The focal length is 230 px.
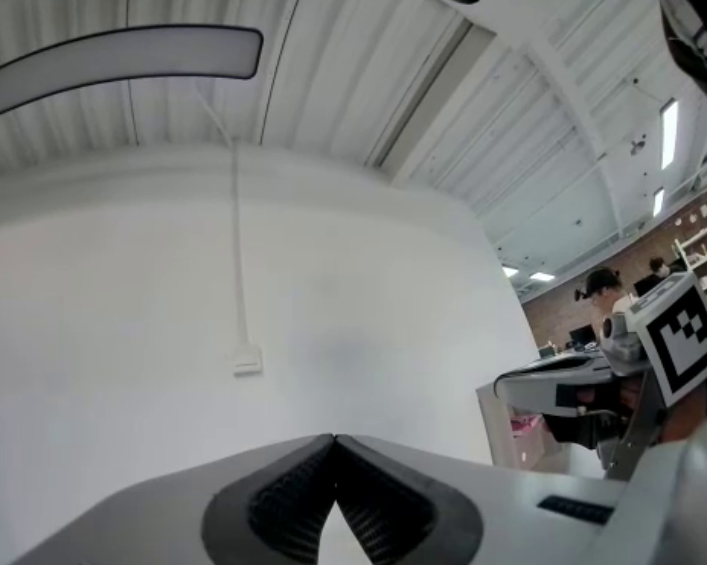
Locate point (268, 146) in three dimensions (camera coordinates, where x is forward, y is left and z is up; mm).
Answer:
(1222, 470, 810)

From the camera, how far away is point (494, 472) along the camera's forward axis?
56 mm

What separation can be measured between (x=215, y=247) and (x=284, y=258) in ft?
0.856

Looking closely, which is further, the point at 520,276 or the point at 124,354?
the point at 520,276

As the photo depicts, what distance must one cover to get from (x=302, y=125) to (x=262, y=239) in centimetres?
80.1

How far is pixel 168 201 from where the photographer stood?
770 millimetres

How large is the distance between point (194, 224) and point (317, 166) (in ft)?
2.611

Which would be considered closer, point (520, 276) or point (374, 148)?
point (374, 148)

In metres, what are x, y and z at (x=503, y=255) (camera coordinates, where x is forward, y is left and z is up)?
(3.285, -2.307, 0.483)

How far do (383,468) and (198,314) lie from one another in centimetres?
74.3

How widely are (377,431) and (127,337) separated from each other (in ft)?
2.847

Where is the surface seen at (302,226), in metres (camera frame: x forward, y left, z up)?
(0.996, 0.221, 0.253)

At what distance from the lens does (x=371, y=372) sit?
30.76 inches

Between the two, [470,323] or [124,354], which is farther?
[470,323]

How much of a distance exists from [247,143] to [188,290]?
3.204 feet

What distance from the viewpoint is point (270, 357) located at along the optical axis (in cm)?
65.4

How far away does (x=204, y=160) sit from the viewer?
969 mm

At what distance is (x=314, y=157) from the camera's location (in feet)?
4.384

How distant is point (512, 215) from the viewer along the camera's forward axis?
241.1cm

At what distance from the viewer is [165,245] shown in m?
0.676

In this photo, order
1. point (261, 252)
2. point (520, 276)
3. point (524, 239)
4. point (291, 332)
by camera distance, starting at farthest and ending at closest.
point (520, 276) → point (524, 239) → point (261, 252) → point (291, 332)

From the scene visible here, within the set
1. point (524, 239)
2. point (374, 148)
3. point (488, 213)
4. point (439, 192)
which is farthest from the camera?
point (524, 239)

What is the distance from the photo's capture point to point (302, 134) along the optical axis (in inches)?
48.76
